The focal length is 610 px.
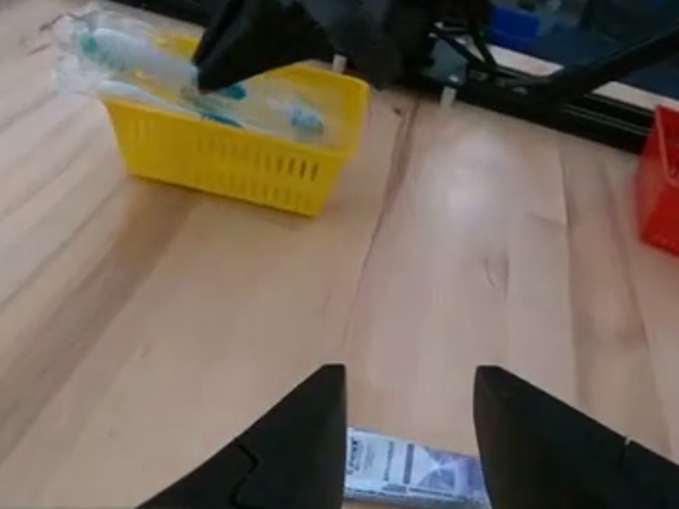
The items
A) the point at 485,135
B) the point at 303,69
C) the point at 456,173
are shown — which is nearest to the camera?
the point at 303,69

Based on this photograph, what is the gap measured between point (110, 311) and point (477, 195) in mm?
279

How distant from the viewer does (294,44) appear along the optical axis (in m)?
0.360

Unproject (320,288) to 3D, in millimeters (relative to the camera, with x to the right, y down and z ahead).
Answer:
(-11, 20, 352)

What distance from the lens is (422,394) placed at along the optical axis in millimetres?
306

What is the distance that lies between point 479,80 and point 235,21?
301mm

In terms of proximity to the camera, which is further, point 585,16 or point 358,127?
point 585,16

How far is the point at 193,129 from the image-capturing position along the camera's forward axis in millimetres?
363

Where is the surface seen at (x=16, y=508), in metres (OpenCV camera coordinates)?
(-0.121, 0.095, 0.226)

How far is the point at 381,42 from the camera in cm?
30.8

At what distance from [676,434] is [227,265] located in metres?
0.263

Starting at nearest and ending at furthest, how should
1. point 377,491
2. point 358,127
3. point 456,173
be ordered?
1. point 377,491
2. point 358,127
3. point 456,173

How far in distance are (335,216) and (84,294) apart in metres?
0.164

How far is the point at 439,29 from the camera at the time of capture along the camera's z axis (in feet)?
1.928

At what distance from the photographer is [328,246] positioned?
1.256 ft

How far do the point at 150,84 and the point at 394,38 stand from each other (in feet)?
0.890

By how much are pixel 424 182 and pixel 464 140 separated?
9.0 cm

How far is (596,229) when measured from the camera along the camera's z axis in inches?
18.13

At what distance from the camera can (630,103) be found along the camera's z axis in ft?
2.227

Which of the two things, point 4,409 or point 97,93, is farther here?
point 97,93

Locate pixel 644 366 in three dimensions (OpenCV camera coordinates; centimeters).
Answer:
(18.1, 6.6, 35.4)

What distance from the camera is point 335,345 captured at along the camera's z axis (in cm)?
32.0

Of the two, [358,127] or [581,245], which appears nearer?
[358,127]
